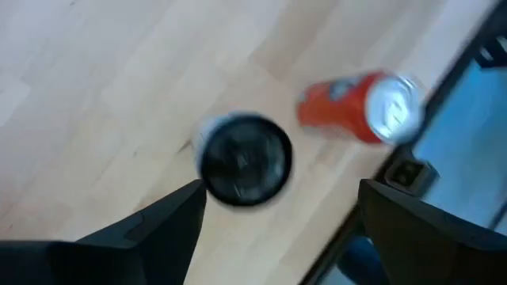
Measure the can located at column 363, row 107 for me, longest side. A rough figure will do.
0.13 m
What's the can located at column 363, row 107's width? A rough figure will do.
0.05 m
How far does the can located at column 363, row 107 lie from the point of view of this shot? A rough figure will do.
0.20 m
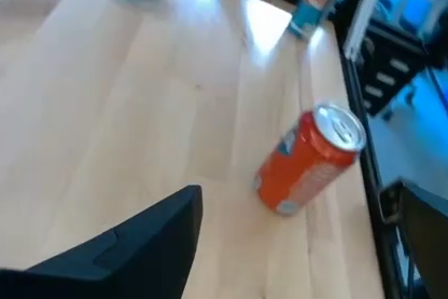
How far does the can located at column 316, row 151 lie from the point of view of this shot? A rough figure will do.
0.30 m
